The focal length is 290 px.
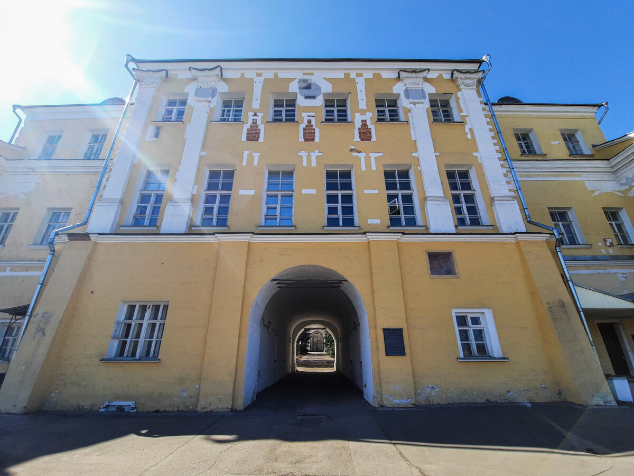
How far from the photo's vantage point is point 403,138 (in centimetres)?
980

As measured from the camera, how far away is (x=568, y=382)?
6.47 meters

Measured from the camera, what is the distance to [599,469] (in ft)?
11.9

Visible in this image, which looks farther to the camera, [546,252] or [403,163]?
[403,163]

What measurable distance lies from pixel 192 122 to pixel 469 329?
10781 millimetres

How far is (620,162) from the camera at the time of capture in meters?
11.1

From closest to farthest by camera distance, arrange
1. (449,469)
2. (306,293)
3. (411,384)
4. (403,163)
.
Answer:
(449,469), (411,384), (403,163), (306,293)

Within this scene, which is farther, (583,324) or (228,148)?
(228,148)

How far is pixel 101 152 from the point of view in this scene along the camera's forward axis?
12125 mm

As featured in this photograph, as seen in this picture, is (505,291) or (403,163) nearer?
(505,291)

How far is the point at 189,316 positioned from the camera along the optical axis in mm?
7152

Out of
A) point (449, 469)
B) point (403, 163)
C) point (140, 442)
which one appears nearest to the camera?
point (449, 469)

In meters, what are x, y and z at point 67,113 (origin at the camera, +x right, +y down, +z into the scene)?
(-11.28, -5.62, 12.95)

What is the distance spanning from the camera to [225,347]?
6.76 metres

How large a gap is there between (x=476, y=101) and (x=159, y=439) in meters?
13.3

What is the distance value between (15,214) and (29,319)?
6.41 metres

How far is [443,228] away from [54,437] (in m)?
9.48

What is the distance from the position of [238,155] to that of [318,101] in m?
3.69

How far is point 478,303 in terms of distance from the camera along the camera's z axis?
24.3ft

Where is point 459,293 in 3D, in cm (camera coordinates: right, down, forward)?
(371, 145, 748)

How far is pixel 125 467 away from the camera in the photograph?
372 cm

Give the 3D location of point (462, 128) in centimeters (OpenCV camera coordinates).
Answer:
(513, -384, 1009)

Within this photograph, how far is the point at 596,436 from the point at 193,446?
6.42 metres
